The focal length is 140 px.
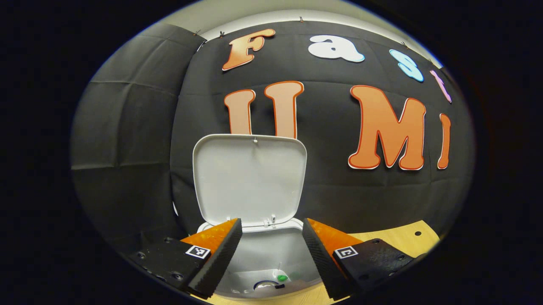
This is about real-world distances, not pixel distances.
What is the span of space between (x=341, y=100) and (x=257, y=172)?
40.3cm

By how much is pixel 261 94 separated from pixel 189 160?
0.50 meters

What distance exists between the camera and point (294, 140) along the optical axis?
0.26 metres

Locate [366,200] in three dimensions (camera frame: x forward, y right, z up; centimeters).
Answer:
(39.3, 36.4, -19.8)

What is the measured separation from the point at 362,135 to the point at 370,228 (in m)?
0.46

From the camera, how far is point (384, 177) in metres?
0.36

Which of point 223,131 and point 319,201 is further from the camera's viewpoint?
point 223,131

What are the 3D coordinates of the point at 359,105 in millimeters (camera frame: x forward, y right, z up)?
(375, 313, 194)

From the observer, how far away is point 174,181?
625 mm

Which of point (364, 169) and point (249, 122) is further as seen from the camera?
point (249, 122)

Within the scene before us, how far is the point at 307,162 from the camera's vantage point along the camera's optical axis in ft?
1.49

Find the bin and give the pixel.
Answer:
[271,258]

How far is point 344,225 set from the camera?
0.43 m

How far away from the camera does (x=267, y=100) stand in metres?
0.50

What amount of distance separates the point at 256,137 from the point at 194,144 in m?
0.50

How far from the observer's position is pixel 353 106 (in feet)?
1.26

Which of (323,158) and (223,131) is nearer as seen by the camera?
(323,158)

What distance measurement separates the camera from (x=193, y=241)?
3.06 inches
